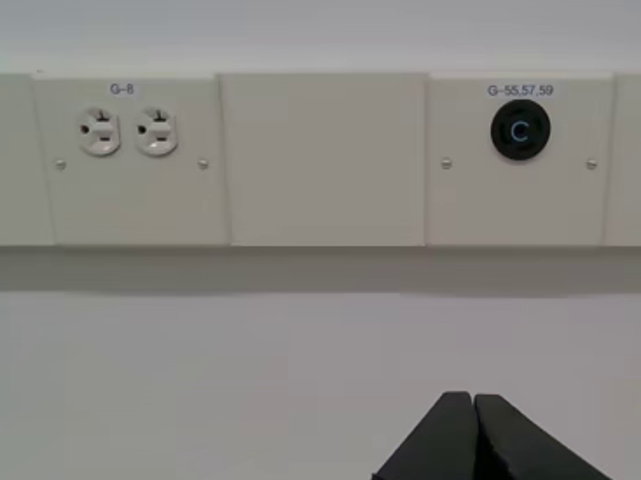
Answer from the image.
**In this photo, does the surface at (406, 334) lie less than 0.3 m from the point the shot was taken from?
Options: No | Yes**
No

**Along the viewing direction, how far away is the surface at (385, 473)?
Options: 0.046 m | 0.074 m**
0.074 m

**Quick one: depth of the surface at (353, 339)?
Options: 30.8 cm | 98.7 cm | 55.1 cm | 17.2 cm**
55.1 cm

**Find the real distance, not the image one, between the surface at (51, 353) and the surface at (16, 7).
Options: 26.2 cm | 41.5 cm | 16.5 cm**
26.2 cm

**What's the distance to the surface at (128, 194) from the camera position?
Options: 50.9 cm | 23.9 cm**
50.9 cm

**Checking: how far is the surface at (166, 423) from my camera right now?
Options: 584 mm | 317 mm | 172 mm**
584 mm

